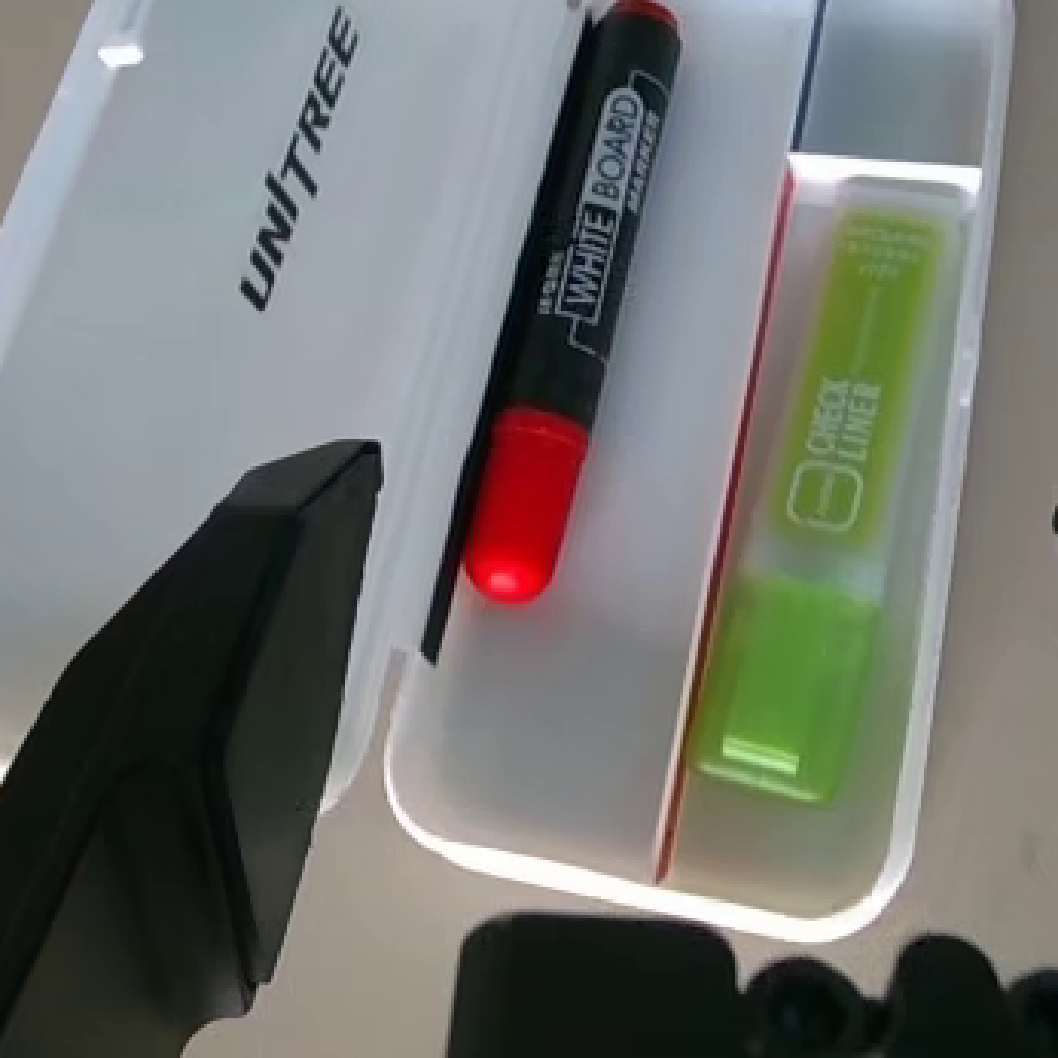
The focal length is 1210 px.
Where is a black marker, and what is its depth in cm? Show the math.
Location: (593, 190)
Opposite edges: (531, 290), (617, 311)
Size in pixels = √((617 - 531)² + (311 - 290)²) = 89 px
Physical size ≈ 1.7 cm
Depth = focal length · physical size / size in pixels = 1210 · 1.7 / 89 = 23.1 cm
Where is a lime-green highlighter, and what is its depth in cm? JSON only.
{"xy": [782, 693], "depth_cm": 19.7}
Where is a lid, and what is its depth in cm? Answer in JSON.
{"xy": [254, 257], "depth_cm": 18.7}
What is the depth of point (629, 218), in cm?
23.5
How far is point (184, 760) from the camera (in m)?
0.076
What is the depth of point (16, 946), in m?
0.065
